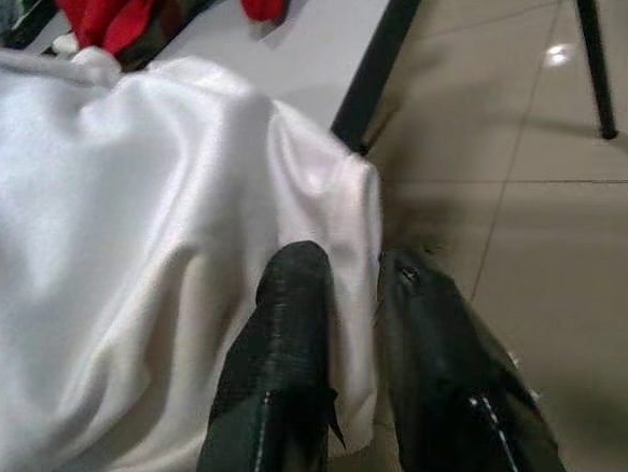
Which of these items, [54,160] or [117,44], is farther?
[117,44]

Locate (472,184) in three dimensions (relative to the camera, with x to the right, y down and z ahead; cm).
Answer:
(34.7, -11.1, 95.8)

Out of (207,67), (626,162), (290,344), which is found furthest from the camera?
(626,162)

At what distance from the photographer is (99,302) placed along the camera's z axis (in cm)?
8.5

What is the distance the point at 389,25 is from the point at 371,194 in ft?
0.34

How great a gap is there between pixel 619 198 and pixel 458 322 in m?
0.90

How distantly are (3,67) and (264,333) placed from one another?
0.12m

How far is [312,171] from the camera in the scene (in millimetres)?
116

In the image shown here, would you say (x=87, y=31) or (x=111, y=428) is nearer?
(x=111, y=428)

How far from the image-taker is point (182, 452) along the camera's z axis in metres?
0.08

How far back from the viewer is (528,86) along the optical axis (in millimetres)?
1001

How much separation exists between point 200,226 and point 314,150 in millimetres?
42

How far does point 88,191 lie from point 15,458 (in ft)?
0.17

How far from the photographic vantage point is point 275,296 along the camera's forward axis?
72 mm

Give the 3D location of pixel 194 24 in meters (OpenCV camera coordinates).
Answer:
(-0.085, -0.150, 0.310)

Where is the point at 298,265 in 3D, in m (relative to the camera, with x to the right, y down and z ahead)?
(-0.003, 0.006, 0.083)

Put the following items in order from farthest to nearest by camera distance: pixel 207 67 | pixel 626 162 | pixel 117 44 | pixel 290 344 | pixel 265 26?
pixel 626 162, pixel 117 44, pixel 265 26, pixel 207 67, pixel 290 344

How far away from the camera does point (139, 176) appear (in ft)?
0.33

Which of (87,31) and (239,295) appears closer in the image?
(239,295)

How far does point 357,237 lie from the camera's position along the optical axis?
0.10m

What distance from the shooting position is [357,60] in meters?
0.17

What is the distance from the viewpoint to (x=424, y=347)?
2.56 inches

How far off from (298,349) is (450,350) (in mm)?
22
